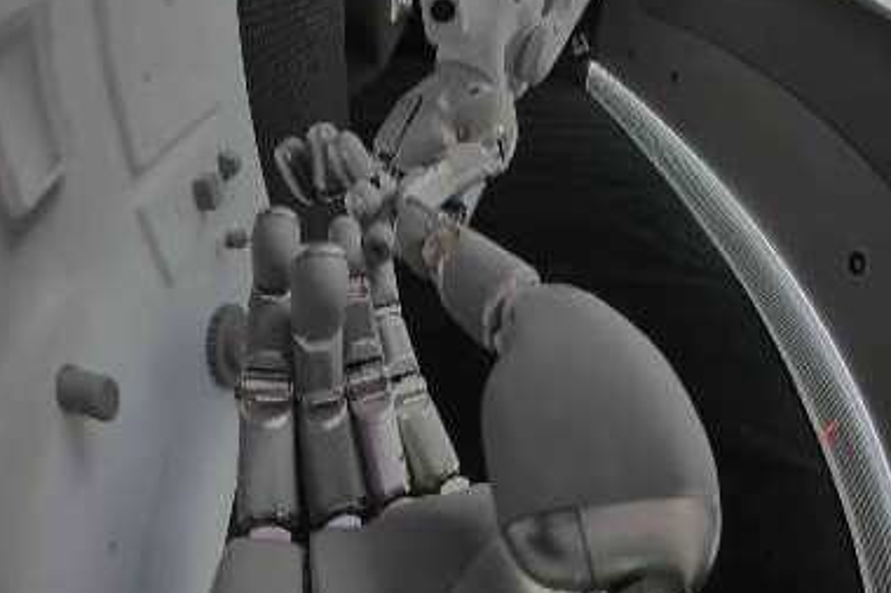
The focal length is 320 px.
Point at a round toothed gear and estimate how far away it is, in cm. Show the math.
Pixel: (226, 331)
Edges: (226, 305), (226, 387)
Apparent size = 387 − 305 = 82 px
Real size ≈ 5.8 cm
Distance from the camera = focal length × real size ÷ apparent size = 320 × 5.8 ÷ 82 = 22.6 cm
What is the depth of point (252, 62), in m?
0.245
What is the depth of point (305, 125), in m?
0.424
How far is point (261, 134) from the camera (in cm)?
28.8
